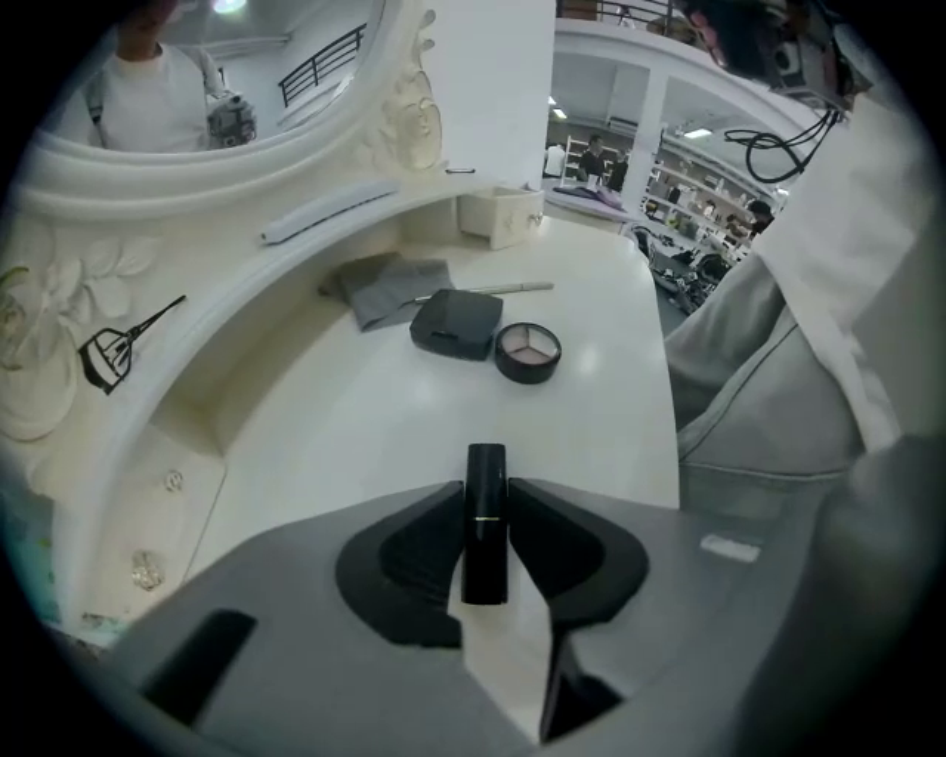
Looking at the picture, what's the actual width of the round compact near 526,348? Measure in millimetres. I'd estimate 48 millimetres.
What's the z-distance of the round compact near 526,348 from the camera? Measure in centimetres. 16.2 centimetres, roughly.
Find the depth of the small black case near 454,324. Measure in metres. The camera is 0.172 metres from the small black case near 454,324.
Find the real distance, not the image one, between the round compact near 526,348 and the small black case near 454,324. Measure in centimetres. roughly 5.9 centimetres
